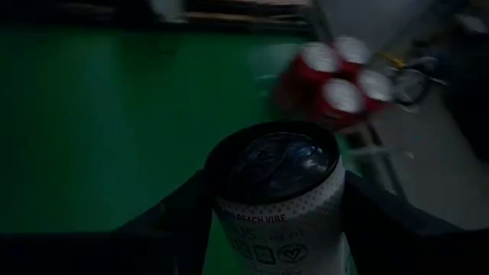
What is the remaining forward travel for the fingers to reach the red cans located at x=337, y=84?
about 25.7 cm

How far is the white-and-silver soda can located at x=279, y=202 from where the picture was taken?
about 8.0 cm

Looking through the gripper camera, what's the vertical distance between the gripper's aim line and the red cans located at x=337, y=84?
0.4 cm up

How far left or right should I steer the arm to line up with the red cans located at x=337, y=84?
11.6 cm right

